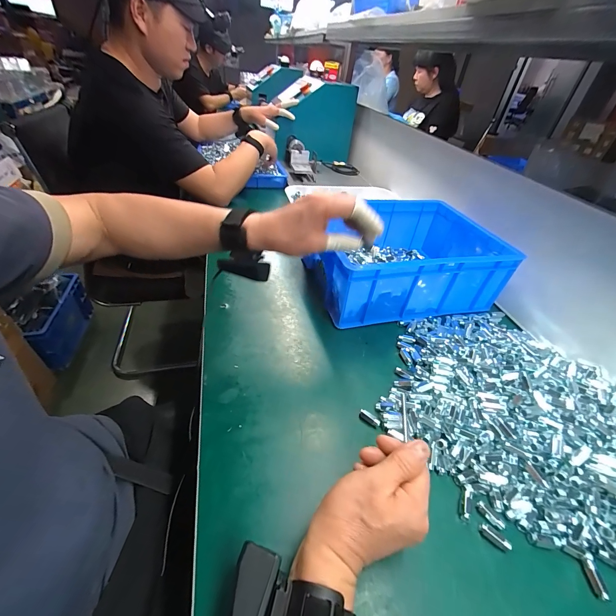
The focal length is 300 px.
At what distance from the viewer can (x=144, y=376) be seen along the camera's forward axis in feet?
4.118

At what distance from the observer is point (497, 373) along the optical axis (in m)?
0.417

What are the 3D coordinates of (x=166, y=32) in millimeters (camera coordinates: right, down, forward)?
(-356, -693, 753)

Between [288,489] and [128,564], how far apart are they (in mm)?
225

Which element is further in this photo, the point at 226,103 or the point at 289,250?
the point at 226,103

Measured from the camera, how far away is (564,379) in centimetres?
41.6

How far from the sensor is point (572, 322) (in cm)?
48.5

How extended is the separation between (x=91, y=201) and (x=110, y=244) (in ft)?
0.174

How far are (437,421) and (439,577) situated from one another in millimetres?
150

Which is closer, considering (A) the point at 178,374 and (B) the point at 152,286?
(B) the point at 152,286

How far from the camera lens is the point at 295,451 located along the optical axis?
1.164 ft

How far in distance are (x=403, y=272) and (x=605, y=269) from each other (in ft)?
0.946

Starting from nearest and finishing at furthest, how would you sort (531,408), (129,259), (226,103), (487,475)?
(487,475) < (531,408) < (129,259) < (226,103)

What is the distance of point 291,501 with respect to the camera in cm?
31.5

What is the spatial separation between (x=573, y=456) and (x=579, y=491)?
0.035 m

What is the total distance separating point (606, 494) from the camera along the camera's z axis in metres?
0.312

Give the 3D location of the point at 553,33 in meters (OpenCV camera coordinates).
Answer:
(0.322, -0.359, 0.392)

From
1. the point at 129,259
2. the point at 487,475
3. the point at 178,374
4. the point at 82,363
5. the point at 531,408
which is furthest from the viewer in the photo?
the point at 82,363

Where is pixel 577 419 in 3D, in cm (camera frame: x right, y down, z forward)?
(32.3, 13.4, 36.0)

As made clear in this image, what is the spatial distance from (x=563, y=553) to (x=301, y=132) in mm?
1235

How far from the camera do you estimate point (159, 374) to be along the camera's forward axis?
126.3 centimetres

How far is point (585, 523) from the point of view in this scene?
0.305m

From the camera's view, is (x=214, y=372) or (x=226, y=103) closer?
(x=214, y=372)
